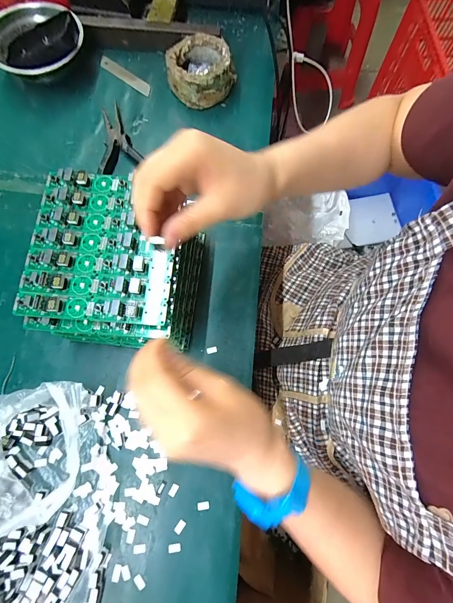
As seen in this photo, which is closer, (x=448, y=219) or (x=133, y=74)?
(x=448, y=219)

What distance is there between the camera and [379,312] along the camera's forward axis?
0.803ft

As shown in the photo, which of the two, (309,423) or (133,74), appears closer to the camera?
(309,423)

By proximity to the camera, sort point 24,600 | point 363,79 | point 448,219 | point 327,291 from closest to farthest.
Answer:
point 448,219
point 24,600
point 327,291
point 363,79

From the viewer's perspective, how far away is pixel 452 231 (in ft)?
0.66

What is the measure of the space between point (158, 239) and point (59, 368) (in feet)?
0.71

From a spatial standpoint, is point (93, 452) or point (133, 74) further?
point (133, 74)

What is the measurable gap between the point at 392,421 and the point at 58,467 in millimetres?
320

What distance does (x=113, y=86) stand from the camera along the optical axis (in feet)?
1.43

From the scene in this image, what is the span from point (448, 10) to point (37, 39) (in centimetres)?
136.5

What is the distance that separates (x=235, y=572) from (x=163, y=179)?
355 mm

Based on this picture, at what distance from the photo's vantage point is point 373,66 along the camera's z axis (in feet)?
7.05

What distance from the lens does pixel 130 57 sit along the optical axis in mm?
452

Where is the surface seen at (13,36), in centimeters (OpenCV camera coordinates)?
(-29.2, -36.2, 43.3)

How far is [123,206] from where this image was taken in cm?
28.9

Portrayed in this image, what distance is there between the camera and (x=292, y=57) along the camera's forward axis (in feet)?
1.78

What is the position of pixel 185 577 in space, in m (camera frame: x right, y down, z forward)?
(-0.039, 0.267, 0.259)

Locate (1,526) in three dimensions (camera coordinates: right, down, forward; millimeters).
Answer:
(-194, 196, 243)

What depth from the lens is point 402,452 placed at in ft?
0.61

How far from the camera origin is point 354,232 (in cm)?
117.8

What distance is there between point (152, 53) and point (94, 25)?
0.257 ft

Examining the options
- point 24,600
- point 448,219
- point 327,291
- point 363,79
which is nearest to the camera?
point 448,219

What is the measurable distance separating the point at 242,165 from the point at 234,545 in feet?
1.14
